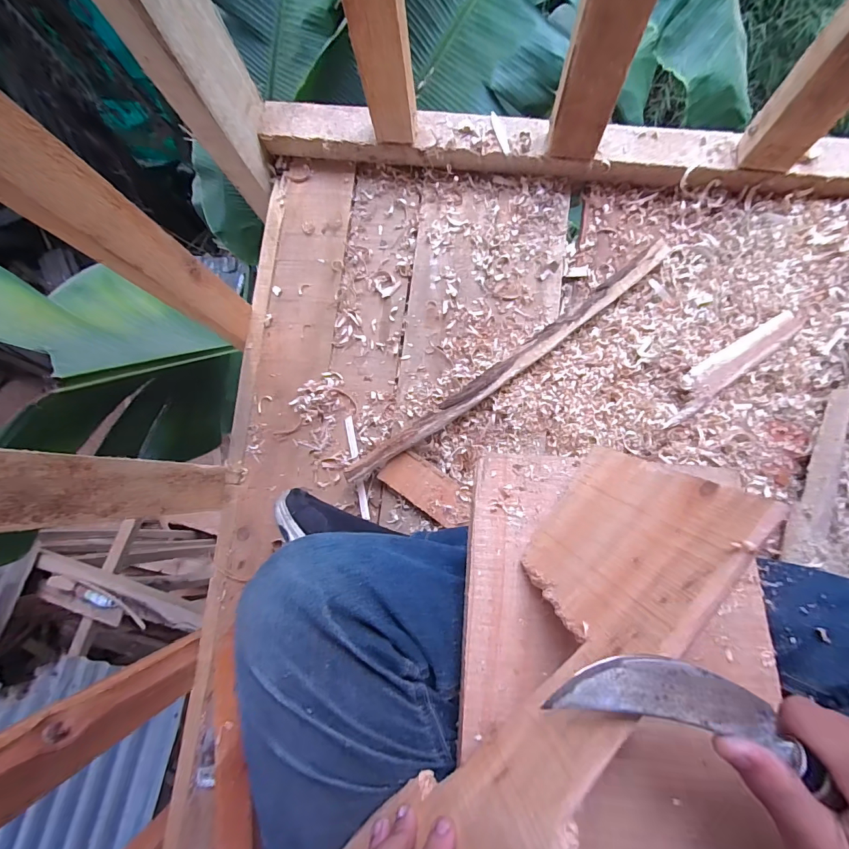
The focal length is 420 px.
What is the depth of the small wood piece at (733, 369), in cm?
45.4
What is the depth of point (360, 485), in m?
0.488
